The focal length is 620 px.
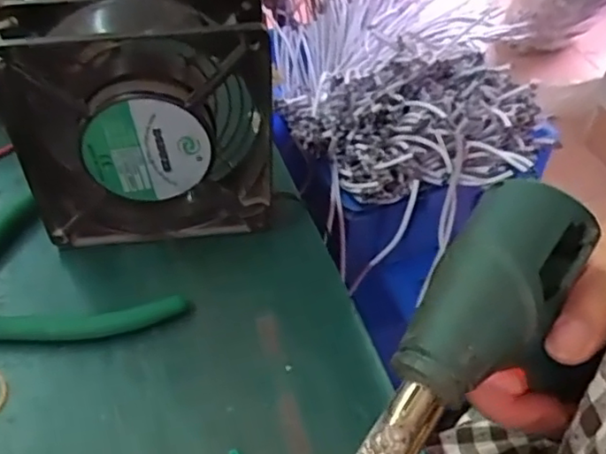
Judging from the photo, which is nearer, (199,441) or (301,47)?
(199,441)

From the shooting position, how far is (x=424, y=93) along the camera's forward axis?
0.817 m

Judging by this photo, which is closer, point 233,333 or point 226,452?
point 226,452

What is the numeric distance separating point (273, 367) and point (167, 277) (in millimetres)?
74

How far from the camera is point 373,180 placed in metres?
0.789

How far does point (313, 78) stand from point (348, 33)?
0.103m

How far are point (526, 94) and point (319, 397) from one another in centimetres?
68.7

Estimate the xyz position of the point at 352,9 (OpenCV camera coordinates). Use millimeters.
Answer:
(89, -400, 1159)

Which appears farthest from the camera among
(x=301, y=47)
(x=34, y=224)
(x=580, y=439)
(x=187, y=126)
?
(x=301, y=47)

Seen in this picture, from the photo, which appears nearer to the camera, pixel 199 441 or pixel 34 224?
pixel 199 441

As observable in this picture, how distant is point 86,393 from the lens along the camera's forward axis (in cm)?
26.4

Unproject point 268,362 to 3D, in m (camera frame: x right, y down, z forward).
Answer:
(-0.016, 0.063, 0.281)

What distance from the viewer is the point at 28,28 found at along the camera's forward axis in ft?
0.883

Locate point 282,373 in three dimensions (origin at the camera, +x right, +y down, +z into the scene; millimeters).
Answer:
(-9, 66, 277)

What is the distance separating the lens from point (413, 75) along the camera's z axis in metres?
0.812

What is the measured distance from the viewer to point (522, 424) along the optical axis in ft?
0.866

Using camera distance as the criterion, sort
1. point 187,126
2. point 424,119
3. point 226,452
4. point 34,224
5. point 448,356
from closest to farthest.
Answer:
1. point 448,356
2. point 226,452
3. point 187,126
4. point 34,224
5. point 424,119

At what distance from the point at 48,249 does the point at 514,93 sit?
68.6 centimetres

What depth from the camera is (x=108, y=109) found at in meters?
0.266

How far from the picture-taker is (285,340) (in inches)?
11.51

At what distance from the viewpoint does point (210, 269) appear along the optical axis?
0.317m

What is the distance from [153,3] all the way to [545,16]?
204.5 centimetres

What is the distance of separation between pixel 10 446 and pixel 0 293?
8.7 centimetres
